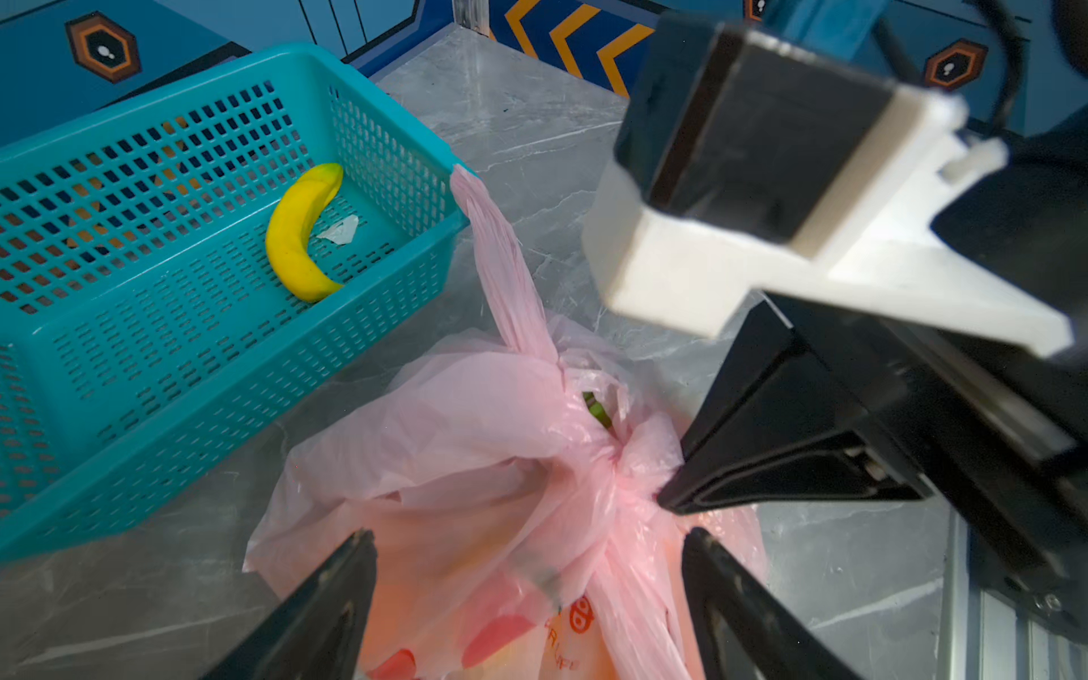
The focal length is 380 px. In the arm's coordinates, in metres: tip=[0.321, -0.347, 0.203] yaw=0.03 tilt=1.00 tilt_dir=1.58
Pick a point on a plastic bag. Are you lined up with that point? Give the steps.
Plastic bag: at (470, 440)
Going straight down, the gripper lands at: (520, 562)
Error right in the image ~ -0.022 m
Error up in the image ~ 0.041 m
Image right, in the arm's axes = (cos(yaw), sin(yaw)) = (cos(0.03), sin(0.03)) = (1.000, 0.030)
Image up, in the arm's axes = (-sin(yaw), cos(yaw)) = (-0.030, 1.000)
Move = error right * image right + error up * image up = -0.022 * (1.000, 0.030) + 0.041 * (-0.030, 1.000) = (-0.023, 0.040) m
New position = tip + move = (0.321, -0.347) + (-0.023, 0.040) = (0.298, -0.307) m
Distance to move = sqrt((-0.023)**2 + 0.040**2) = 0.046 m
Lined up (within 0.02 m)? 0.046 >= 0.02, so no
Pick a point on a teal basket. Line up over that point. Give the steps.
Teal basket: at (160, 345)
Going straight down, the gripper lands at: (520, 562)
Error right in the image ~ -0.293 m
Error up in the image ~ 0.149 m
Image right, in the arm's axes = (cos(yaw), sin(yaw)) = (cos(0.03), sin(0.03)) = (1.000, 0.030)
Image up, in the arm's axes = (-sin(yaw), cos(yaw)) = (-0.030, 1.000)
Move = error right * image right + error up * image up = -0.293 * (1.000, 0.030) + 0.149 * (-0.030, 1.000) = (-0.297, 0.140) m
New position = tip + move = (0.321, -0.347) + (-0.297, 0.140) = (0.024, -0.207) m
Distance to move = sqrt((-0.297)**2 + 0.140**2) = 0.328 m
Lined up to begin with (within 0.02 m)? 0.328 >= 0.02, so no
